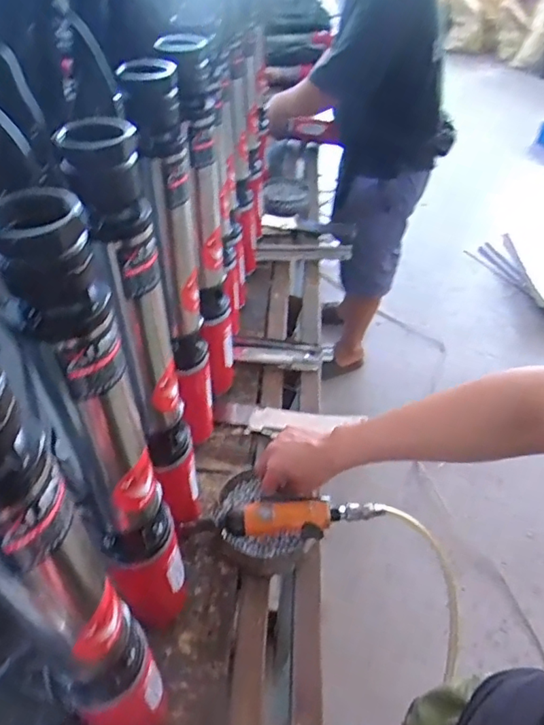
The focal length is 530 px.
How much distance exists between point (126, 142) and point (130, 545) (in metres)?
0.362

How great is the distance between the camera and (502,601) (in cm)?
155.0

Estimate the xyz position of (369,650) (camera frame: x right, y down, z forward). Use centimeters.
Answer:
(25.8, 76.1, 140.7)

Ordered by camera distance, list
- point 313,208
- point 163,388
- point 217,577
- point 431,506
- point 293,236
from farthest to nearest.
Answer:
point 431,506 > point 313,208 > point 293,236 > point 217,577 > point 163,388

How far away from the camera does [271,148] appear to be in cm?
182.7

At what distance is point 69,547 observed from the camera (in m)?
0.328

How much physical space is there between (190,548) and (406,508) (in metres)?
1.190

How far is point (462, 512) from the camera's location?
1715 mm

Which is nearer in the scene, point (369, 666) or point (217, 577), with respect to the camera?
point (217, 577)

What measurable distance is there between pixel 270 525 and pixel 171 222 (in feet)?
1.267

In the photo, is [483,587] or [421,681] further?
[483,587]

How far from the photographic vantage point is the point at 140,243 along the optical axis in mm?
436

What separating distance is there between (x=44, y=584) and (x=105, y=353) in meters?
0.154

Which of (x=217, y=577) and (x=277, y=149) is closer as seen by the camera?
(x=217, y=577)

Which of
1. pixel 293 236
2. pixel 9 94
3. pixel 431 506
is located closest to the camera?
pixel 9 94

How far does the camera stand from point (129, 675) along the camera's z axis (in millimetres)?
445

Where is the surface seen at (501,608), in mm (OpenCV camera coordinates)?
(656, 703, 1523)

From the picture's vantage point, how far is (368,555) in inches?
65.35

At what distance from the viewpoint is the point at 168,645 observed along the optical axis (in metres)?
0.633

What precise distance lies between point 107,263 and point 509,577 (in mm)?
1625

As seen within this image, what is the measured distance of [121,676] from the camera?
1.449 ft

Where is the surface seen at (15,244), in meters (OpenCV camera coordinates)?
(-0.139, -0.064, 0.289)

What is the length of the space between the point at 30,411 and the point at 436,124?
1649mm
